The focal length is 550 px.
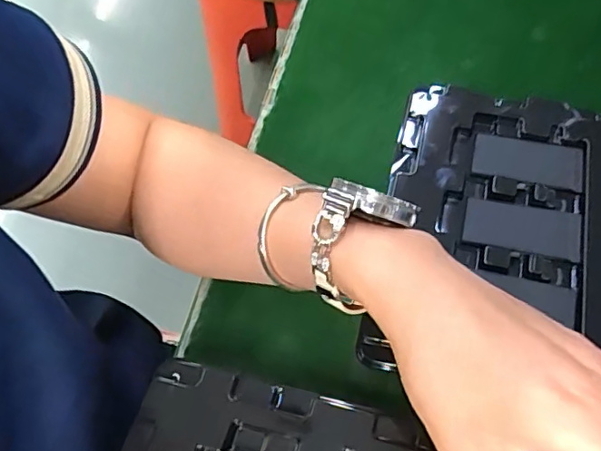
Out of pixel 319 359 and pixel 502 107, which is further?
pixel 502 107

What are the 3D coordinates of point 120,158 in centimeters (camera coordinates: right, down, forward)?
(-10.2, -3.8, 33.9)

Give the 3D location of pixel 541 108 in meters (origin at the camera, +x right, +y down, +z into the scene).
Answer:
(0.176, -0.086, 0.393)

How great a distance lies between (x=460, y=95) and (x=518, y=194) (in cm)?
8.7

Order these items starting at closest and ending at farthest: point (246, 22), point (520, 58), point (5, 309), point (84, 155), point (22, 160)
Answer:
1. point (5, 309)
2. point (22, 160)
3. point (84, 155)
4. point (520, 58)
5. point (246, 22)

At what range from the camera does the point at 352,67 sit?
0.459m

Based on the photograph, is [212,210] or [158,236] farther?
[158,236]

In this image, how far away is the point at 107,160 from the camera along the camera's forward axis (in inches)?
13.26

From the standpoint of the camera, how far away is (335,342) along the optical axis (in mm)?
336

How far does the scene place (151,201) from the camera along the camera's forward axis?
0.335 meters

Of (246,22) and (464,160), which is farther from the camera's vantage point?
(246,22)

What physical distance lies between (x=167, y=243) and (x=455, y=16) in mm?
303

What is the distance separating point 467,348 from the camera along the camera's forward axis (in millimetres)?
205

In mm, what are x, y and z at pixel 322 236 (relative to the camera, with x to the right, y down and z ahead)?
(11, 6, 266)

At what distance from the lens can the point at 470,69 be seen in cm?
43.5

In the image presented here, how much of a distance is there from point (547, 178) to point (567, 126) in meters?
0.048

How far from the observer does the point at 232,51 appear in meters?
1.052

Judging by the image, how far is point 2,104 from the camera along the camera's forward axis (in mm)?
261

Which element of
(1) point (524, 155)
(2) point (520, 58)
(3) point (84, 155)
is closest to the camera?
(3) point (84, 155)

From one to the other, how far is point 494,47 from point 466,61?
30mm

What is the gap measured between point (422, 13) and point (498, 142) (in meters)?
0.149

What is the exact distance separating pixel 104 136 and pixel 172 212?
0.193 feet

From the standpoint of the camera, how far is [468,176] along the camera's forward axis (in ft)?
1.253
